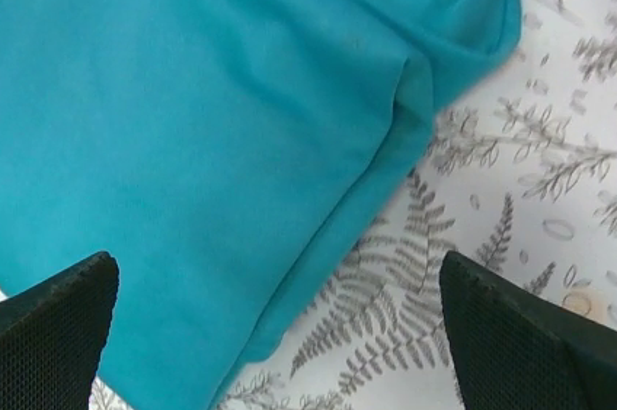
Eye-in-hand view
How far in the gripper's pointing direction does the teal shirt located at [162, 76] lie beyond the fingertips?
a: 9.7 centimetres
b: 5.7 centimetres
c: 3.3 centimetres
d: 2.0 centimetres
a
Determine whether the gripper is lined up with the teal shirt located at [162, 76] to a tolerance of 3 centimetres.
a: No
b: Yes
a
